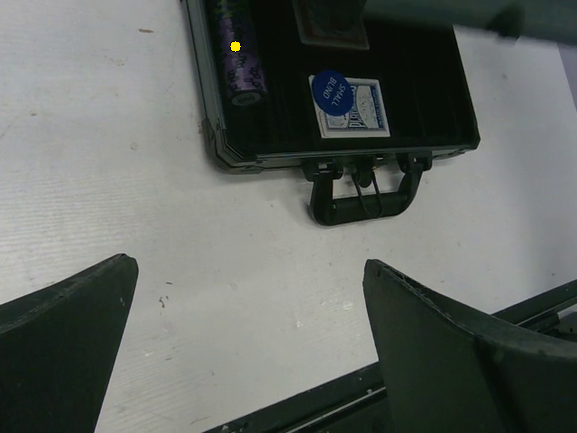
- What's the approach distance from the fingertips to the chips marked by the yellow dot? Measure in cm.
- About 24.6 cm, forward only.
